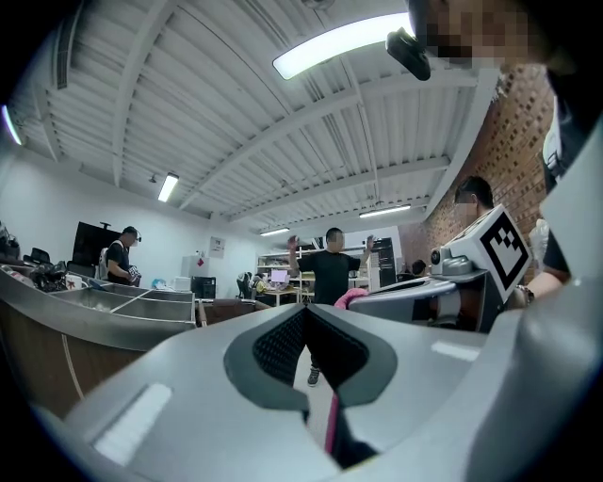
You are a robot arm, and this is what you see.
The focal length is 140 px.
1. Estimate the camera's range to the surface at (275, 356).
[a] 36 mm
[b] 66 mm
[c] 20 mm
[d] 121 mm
b
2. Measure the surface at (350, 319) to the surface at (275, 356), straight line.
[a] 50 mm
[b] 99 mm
a
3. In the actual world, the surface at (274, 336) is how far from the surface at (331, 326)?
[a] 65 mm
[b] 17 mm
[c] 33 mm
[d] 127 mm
c
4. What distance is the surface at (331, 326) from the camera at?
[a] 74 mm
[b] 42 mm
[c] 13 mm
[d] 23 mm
a
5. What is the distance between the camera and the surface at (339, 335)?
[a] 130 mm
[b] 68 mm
b
